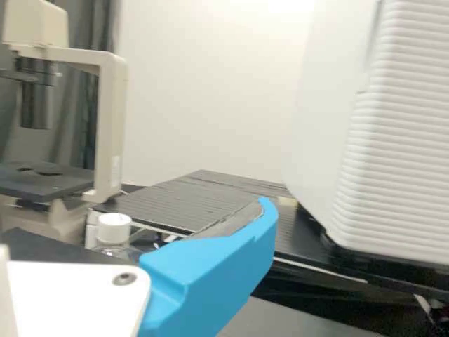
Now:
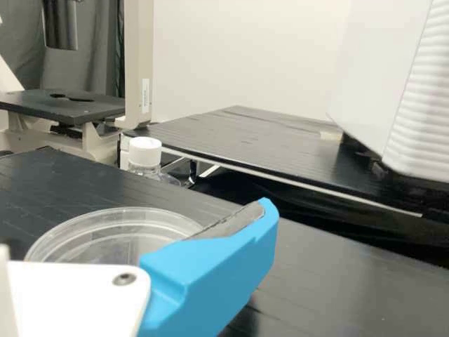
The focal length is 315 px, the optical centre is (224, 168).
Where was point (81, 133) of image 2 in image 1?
[46, 207]
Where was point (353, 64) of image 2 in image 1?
[302, 143]
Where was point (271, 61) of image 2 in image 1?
[232, 130]
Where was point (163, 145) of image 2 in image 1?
[132, 220]
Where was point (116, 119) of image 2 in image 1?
[85, 193]
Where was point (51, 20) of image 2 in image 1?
[27, 104]
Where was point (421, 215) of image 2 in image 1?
[365, 280]
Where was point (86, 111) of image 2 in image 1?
[55, 188]
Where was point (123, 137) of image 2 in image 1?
[91, 211]
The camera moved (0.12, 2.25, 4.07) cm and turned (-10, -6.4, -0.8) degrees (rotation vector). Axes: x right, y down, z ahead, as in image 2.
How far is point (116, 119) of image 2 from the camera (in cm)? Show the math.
Match in image 1: (85, 193)
Lens distortion: small
Without the rotation = (85, 193) rotated by (10, 6.4, 0.8) degrees = (125, 136)
Shift in y = 136 - 119 = 17 px
Pixels from centre = 136 - 168 = -32 px
Depth = (focal length * move down - pixels from centre * move ahead) / shift = (315 * 2.25 - (-32) * 4.07) / 17 = (708.75 - (-130.24)) / 17 = 838.99 / 17 = 49.4 cm
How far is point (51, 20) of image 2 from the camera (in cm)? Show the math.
Match in image 1: (27, 104)
Lens distortion: small
Without the rotation = (27, 104) rotated by (10, 6.4, 0.8) degrees = (66, 47)
Shift in y = 47 - 20 = 27 px
Pixels from centre = 47 - 168 = -121 px
Depth = (focal length * move down - pixels from centre * move ahead) / shift = (315 * 2.25 - (-121) * 4.07) / 27 = (708.75 - (-492.47)) / 27 = 1201.22 / 27 = 44.5 cm
